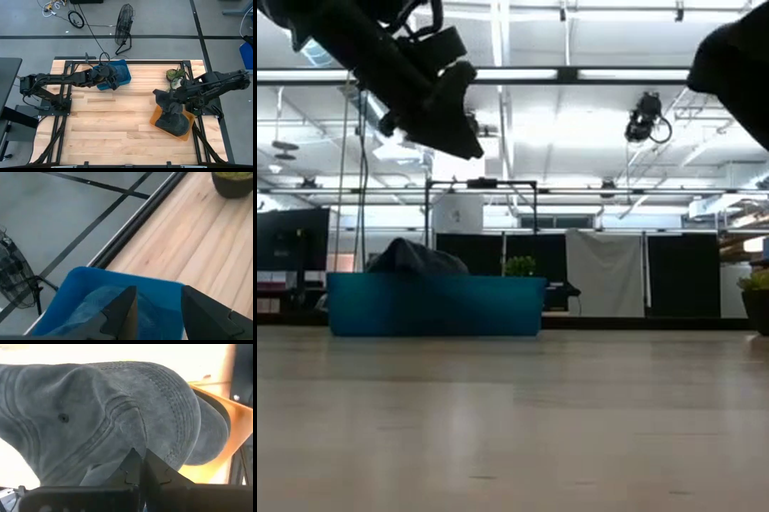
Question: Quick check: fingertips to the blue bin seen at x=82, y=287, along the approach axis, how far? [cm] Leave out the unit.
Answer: 20.8

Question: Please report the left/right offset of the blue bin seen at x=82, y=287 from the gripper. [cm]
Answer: left by 10.8

